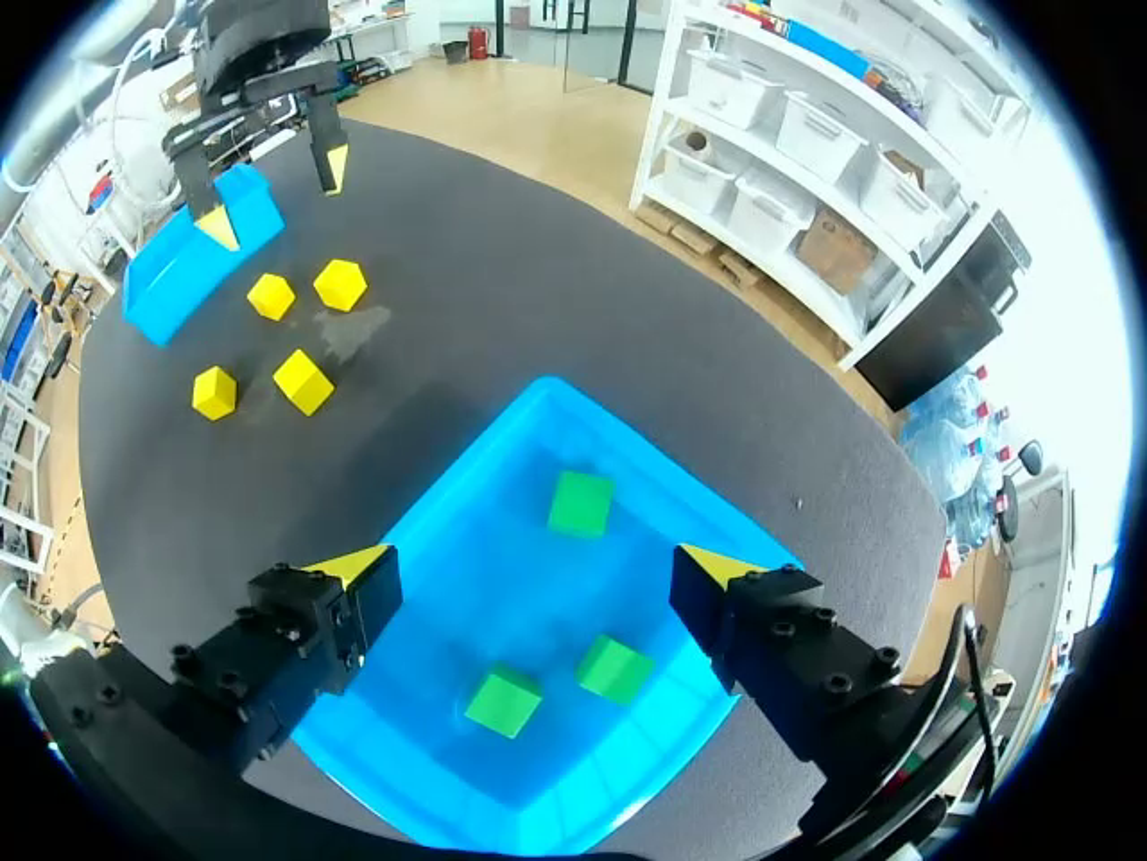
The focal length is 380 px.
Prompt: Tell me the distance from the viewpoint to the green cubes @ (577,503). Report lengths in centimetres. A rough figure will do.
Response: Somewhere near 20 centimetres.

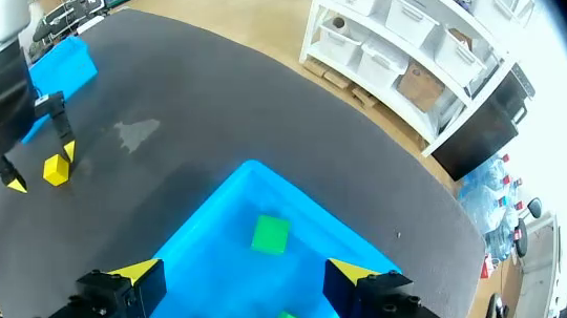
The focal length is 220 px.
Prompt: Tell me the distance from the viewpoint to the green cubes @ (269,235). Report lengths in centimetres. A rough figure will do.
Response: Somewhere near 20 centimetres.

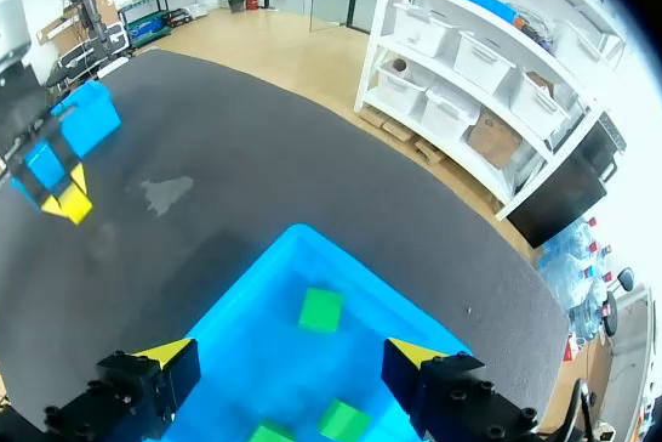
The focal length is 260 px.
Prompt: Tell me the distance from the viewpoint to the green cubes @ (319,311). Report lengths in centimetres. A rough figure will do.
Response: Somewhere near 20 centimetres.

